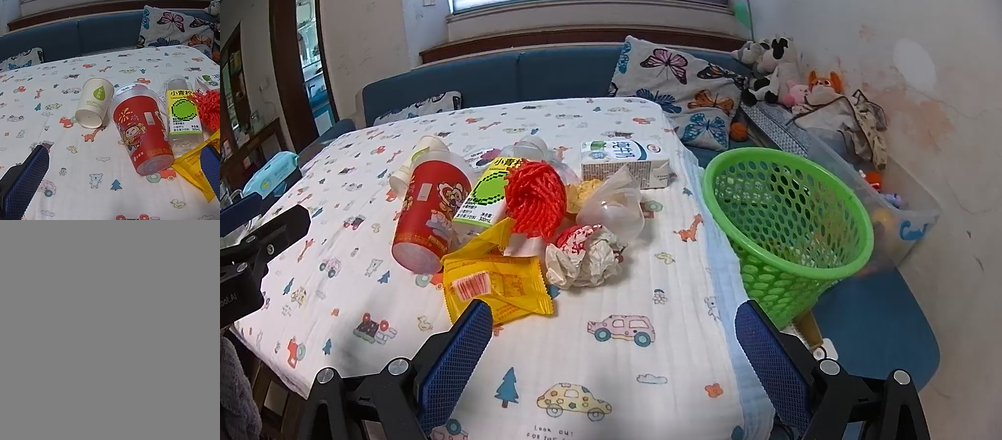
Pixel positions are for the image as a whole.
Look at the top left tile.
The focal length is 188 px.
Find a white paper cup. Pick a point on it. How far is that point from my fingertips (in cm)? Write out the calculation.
Where the fingertips would meet: at (122, 142), depth ~ 13.1 cm
White paper cup: at (95, 101), depth ~ 33.8 cm
Forward = object depth - fingertip depth = 33.8 - 13.1 = 20.7 cm
Right of the fingertips ~ -5.0 cm
Down from the fingertips ~ -2.0 cm
Straight-line distance = sqrt(forward**2 + right**2 + down**2) = sqrt(20.7**2 + (-5.0)**2 + (-2.0)**2) = 21.4 cm
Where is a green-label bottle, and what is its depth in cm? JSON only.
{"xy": [183, 114], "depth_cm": 29.1}
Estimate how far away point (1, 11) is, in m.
1.342
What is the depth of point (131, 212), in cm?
20.8
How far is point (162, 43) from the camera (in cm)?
129.4
